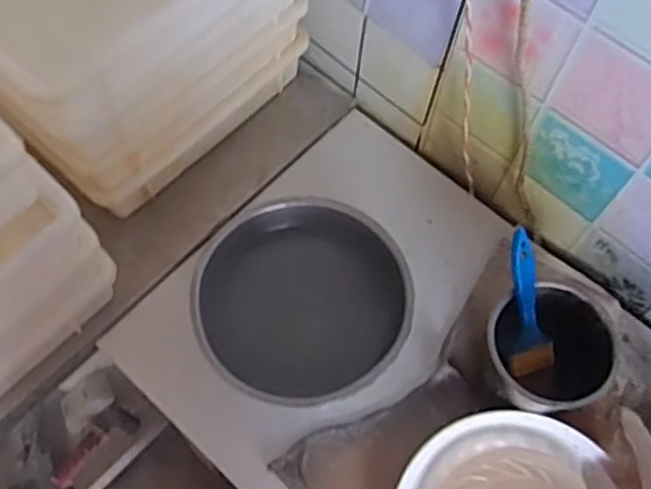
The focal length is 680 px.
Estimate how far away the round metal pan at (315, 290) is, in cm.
66.3
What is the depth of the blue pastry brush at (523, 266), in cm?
62.8
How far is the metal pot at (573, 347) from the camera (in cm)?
63.9
